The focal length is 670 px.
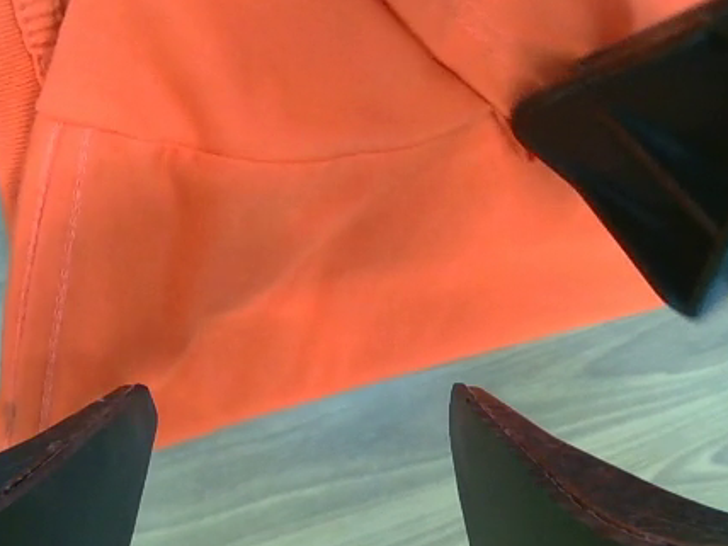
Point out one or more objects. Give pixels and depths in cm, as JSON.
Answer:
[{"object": "orange-red tee", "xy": [290, 198], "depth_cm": 17.8}]

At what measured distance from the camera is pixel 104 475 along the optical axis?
11.4 cm

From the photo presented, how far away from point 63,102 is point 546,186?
0.477ft

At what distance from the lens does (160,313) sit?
17.3cm

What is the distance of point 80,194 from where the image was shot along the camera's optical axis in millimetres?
157

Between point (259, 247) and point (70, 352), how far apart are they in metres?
0.06

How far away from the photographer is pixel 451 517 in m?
0.26

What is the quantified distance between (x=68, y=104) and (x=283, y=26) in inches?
2.19

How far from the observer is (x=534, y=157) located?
0.699 ft

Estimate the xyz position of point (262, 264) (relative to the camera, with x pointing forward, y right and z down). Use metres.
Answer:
(0.183, -0.028, -0.002)

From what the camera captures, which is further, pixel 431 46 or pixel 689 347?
pixel 689 347

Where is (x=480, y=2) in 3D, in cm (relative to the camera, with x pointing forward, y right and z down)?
(19.1, 3.2, -7.4)

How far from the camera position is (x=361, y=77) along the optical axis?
0.18m

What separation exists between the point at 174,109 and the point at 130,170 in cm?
1.8

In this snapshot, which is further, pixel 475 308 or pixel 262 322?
pixel 475 308

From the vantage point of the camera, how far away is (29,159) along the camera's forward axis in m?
0.15

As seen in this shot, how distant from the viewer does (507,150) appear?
0.691 ft

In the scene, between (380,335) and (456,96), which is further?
(380,335)
